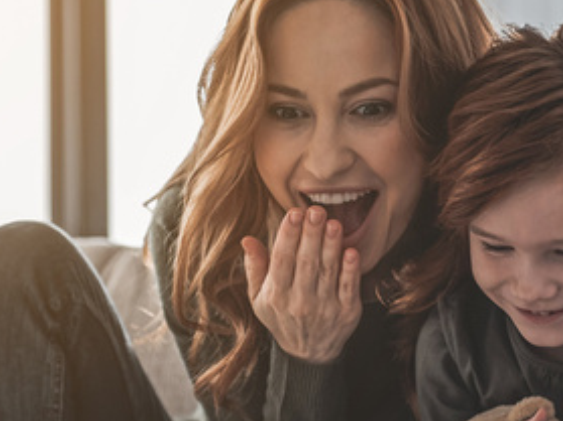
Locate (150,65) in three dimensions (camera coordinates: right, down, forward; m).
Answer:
(-0.34, -0.38, 3.56)

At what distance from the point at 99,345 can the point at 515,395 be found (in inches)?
14.1

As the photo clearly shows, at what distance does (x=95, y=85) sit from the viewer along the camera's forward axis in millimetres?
3510

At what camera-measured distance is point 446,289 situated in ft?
3.48

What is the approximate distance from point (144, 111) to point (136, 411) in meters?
2.40

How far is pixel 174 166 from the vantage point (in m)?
1.25

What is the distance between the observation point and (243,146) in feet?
3.60

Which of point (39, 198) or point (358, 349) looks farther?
point (39, 198)

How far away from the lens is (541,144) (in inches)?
38.6

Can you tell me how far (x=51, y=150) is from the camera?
349cm

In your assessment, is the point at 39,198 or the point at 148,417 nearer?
the point at 148,417

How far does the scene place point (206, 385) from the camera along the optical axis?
121 cm

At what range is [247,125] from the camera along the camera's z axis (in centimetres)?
109

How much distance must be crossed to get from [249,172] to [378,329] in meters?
0.17

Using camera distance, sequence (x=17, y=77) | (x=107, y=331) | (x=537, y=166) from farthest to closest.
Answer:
(x=17, y=77) > (x=107, y=331) > (x=537, y=166)

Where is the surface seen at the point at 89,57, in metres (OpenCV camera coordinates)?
(-0.49, -0.39, 3.51)

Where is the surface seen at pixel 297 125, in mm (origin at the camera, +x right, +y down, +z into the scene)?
(13, -68, 1092)

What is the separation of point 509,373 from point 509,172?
6.2 inches

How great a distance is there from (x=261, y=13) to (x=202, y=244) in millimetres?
205

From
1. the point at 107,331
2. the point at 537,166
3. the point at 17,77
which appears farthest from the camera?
the point at 17,77

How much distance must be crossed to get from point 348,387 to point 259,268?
13 cm

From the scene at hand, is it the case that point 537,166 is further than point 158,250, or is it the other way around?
point 158,250

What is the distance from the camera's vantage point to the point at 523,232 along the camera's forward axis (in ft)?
3.23
